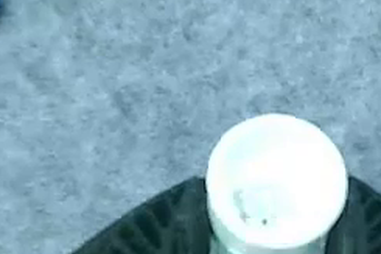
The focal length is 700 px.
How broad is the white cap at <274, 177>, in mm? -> I'd estimate 24 millimeters.
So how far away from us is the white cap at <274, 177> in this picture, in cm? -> About 11.4 centimeters.
